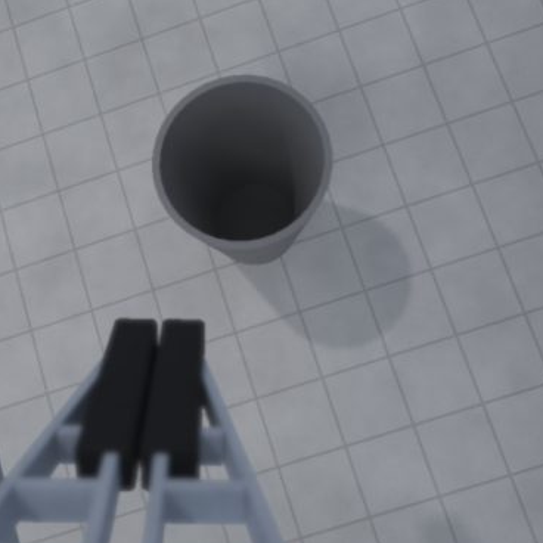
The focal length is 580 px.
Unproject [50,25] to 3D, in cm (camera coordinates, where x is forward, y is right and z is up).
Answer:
(34.8, -13.6, 15.1)

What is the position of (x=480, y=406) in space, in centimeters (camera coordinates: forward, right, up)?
(31.3, 10.7, -7.0)

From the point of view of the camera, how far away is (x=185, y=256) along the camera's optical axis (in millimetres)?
327

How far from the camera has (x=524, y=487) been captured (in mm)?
307

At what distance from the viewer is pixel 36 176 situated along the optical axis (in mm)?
335

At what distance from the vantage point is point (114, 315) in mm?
323

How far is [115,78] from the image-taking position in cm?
34.2

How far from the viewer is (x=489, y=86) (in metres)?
0.336

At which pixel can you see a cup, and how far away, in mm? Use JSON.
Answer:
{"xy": [242, 165], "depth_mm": 301}

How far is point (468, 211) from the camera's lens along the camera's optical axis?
32.7cm

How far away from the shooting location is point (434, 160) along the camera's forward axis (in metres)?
0.331
